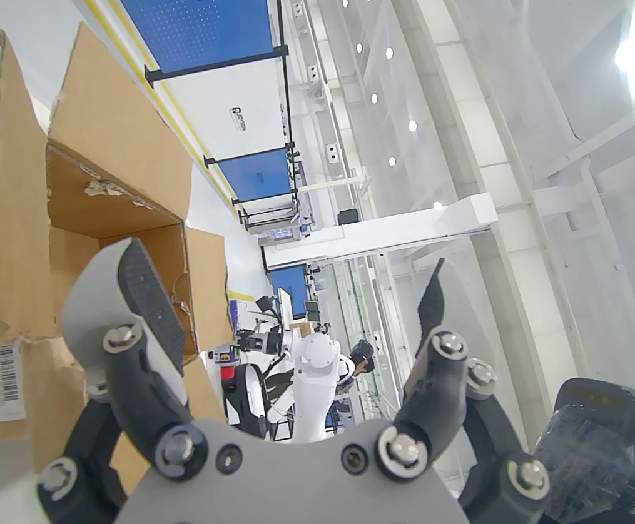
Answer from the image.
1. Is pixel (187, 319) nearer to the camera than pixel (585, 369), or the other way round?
pixel (187, 319)
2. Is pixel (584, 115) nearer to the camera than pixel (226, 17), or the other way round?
pixel (226, 17)
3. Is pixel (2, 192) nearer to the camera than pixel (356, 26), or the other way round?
pixel (2, 192)
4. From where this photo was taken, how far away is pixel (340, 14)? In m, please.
around 6.87 meters
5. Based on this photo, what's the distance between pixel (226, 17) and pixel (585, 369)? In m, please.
around 6.21 meters
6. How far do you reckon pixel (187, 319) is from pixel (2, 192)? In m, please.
around 0.40 meters
